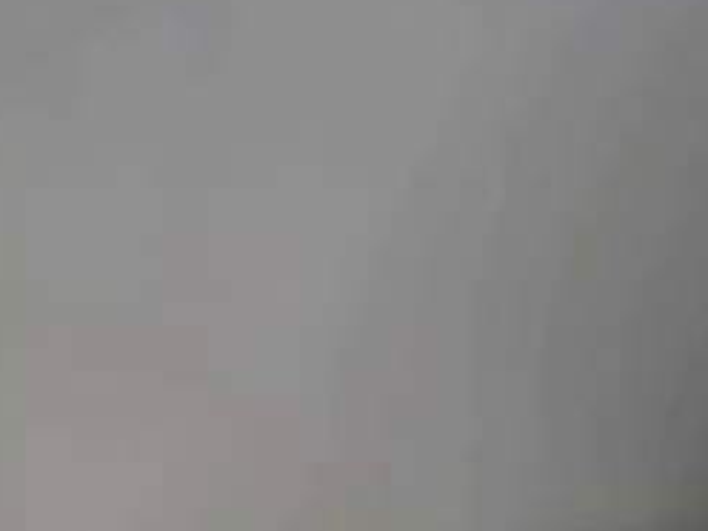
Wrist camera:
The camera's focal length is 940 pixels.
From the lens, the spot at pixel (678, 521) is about 30 in away.
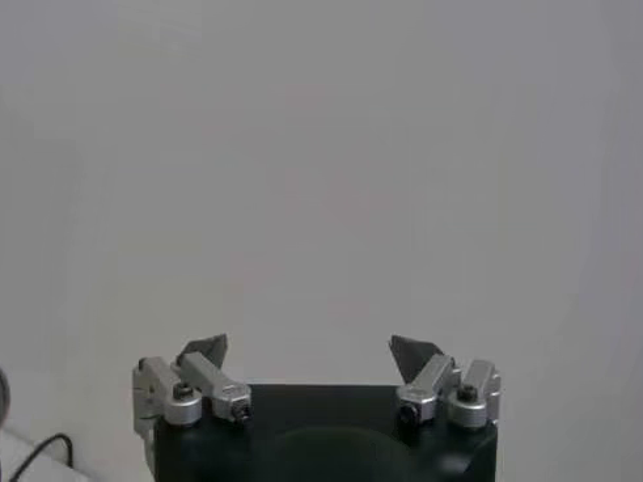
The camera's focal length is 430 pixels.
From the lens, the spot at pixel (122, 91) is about 19 in away.
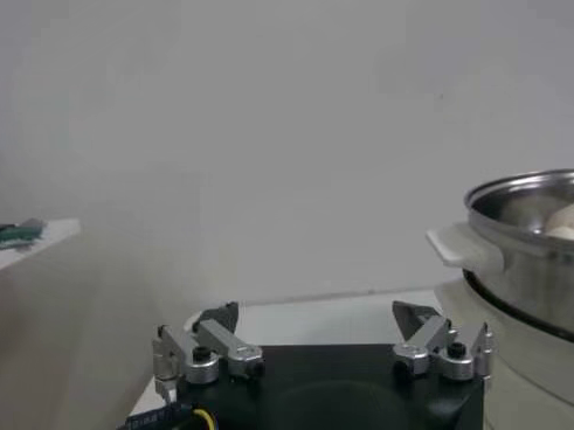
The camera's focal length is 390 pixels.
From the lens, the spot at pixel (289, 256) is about 26 in away.
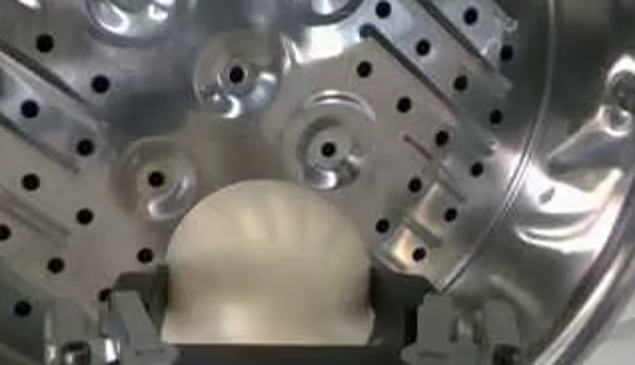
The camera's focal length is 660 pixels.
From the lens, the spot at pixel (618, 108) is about 10 in away.
